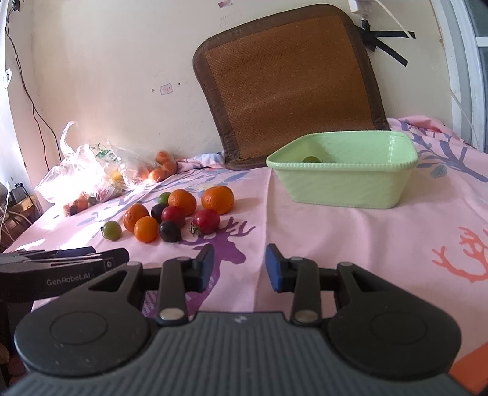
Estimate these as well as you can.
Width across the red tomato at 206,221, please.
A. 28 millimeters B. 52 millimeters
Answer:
A
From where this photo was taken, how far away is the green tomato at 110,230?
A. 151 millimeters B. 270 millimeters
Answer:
B
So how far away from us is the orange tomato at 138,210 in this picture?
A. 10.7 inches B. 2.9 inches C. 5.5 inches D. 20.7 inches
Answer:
A
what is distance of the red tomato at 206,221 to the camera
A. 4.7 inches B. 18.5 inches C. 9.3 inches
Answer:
C
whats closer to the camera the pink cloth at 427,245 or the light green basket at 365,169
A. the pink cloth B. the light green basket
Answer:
A
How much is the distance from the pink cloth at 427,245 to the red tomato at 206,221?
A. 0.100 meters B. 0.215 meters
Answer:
B
